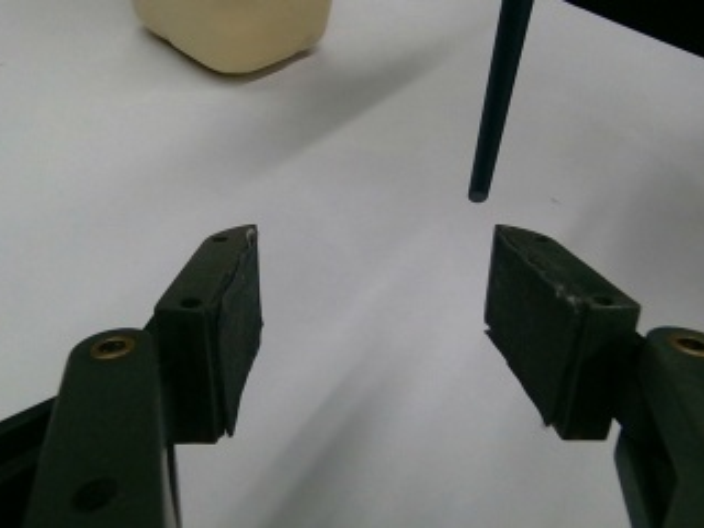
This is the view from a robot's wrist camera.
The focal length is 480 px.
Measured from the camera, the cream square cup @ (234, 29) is 215 millimeters away.
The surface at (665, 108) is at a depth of 325 millimeters.
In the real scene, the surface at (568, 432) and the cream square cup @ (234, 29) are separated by 210 millimeters, point to point.
